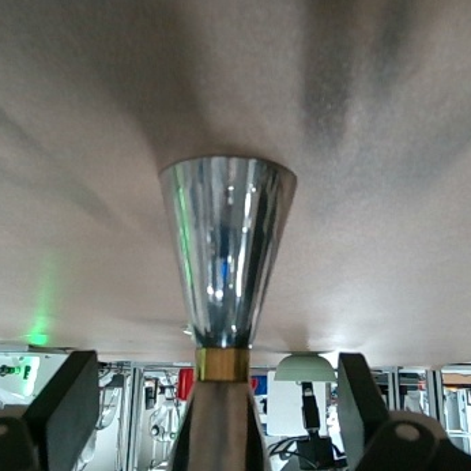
In this image, is the shiny metal cone-shaped cup seen at (225, 244) less than 10cm from the tips of the fingers? yep
